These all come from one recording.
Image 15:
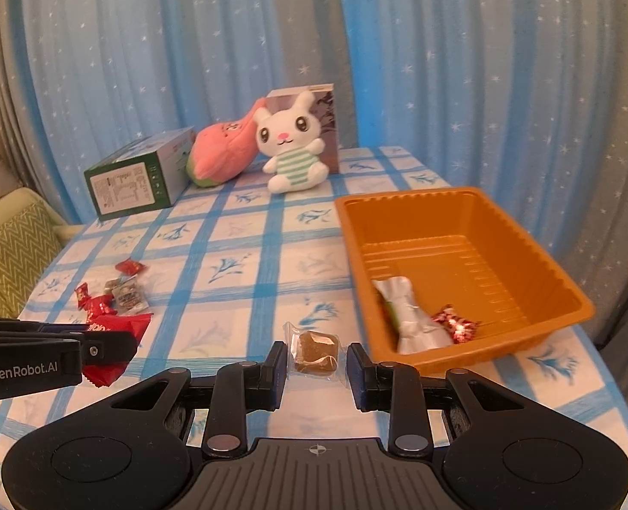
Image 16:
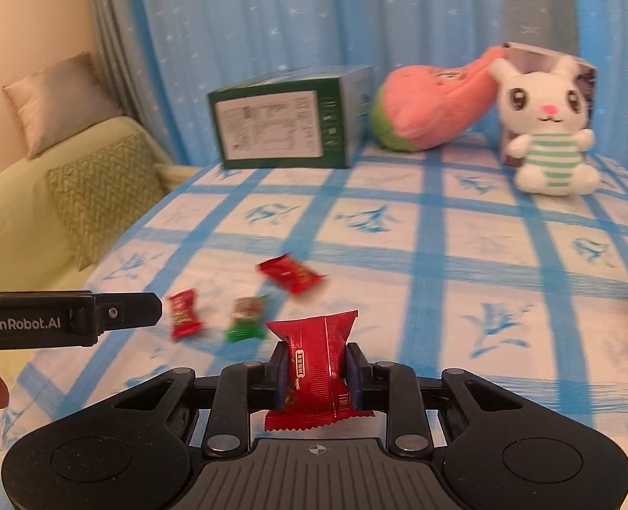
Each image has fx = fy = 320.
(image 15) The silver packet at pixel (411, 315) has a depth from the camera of 29 centimetres.
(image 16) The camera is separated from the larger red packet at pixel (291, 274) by 25 centimetres.
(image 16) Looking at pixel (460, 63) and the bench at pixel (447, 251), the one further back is pixel (460, 63).
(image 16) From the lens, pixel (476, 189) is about 35 centimetres away.
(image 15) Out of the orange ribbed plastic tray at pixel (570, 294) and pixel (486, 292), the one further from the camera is pixel (486, 292).
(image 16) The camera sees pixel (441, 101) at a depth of 38 centimetres.
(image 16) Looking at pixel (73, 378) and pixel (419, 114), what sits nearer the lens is pixel (73, 378).
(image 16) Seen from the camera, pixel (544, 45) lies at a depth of 38 centimetres.
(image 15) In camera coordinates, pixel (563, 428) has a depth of 5 centimetres.
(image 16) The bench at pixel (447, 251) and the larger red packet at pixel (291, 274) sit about 14 centimetres from each other.
